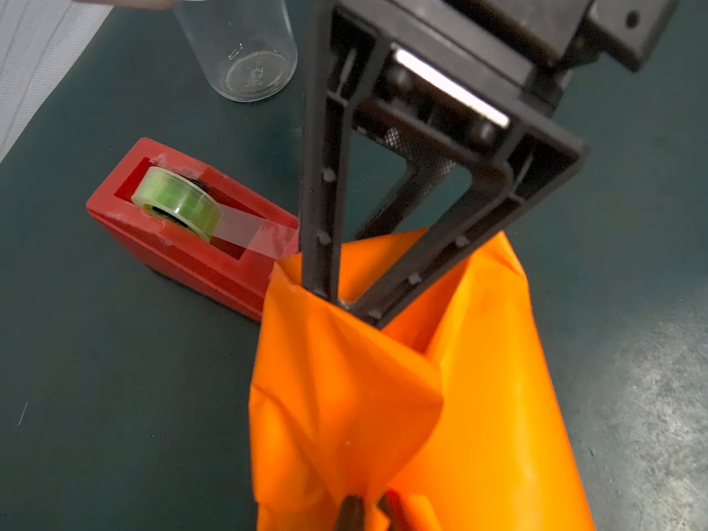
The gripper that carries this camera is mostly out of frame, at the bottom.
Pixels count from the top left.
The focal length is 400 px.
**How far must the jaws travel forward to reach the level of the red tape dispenser?**
16.0 cm

**pointing line of jaws within 5 cm of the red tape dispenser
Answer yes or no.**
no

